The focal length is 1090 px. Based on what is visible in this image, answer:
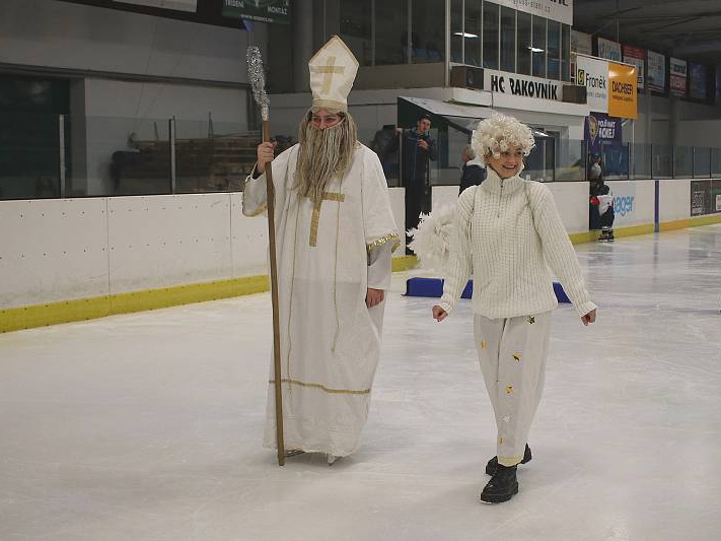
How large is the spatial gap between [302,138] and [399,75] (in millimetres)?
16863

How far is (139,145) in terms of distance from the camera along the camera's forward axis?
10.4m

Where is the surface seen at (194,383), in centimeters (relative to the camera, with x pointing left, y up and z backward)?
(102, -69, -673)

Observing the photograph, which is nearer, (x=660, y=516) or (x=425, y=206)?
(x=660, y=516)

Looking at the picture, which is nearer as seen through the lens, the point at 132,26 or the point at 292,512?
the point at 292,512

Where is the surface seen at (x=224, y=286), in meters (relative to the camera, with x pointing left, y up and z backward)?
(1.38, -0.17, -11.11)

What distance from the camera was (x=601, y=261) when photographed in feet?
49.7

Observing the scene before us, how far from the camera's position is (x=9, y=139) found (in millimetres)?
9141

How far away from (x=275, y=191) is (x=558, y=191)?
1396 centimetres

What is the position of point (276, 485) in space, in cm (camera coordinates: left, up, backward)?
(35, -89, -452)

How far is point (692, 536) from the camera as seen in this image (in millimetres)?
3875

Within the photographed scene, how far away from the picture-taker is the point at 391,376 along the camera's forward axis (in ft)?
22.7

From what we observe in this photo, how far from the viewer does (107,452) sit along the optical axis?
16.7 feet

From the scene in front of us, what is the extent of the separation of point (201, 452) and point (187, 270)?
5.76 m

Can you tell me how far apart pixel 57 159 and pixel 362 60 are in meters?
13.1

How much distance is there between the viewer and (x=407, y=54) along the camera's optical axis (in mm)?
21477

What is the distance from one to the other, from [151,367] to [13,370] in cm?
90

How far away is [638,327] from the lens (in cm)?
903

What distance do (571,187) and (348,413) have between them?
14.6 metres

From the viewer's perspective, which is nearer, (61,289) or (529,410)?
(529,410)

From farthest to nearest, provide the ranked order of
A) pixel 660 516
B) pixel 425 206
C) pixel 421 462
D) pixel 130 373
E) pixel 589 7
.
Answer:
pixel 589 7
pixel 425 206
pixel 130 373
pixel 421 462
pixel 660 516

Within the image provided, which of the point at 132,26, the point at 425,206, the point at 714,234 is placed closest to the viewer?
the point at 425,206

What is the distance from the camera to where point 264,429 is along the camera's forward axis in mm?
5215
